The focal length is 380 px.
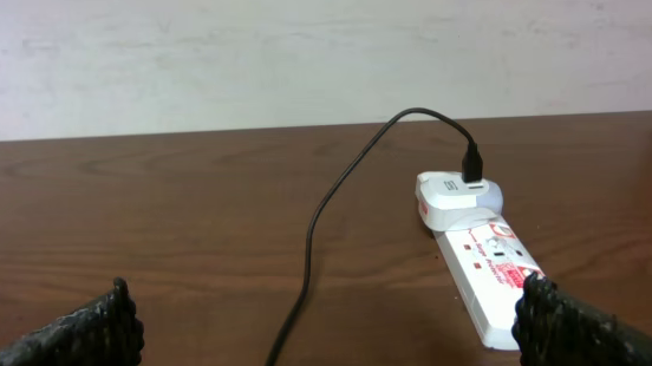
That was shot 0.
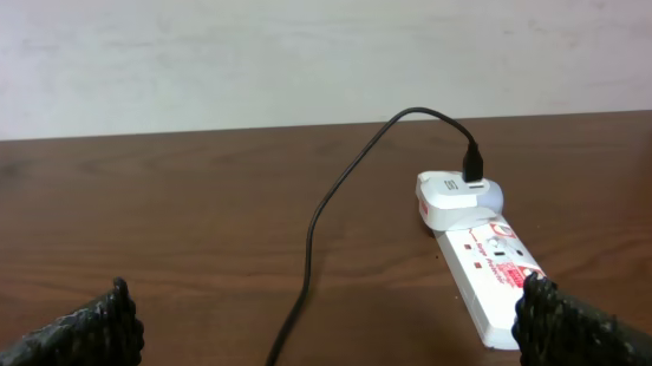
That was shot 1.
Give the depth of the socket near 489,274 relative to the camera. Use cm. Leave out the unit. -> 28.8
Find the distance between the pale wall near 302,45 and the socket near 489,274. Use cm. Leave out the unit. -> 40.6
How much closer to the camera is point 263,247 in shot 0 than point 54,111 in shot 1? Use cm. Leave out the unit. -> 21.9
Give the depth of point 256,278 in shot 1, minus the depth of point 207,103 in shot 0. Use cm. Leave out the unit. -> -25.8
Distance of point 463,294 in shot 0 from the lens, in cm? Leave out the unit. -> 29.8
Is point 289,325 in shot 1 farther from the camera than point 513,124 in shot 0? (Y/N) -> N
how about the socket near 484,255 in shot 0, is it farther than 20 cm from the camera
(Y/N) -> Y
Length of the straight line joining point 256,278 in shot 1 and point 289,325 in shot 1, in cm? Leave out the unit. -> 6.0
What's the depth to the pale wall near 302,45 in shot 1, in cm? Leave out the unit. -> 55.2
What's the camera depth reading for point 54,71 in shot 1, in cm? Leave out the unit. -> 55.5
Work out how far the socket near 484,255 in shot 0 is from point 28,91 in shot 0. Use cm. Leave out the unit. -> 66.3
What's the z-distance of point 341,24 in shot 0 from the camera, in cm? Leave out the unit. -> 53.9
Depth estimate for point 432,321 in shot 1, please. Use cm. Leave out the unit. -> 28.5
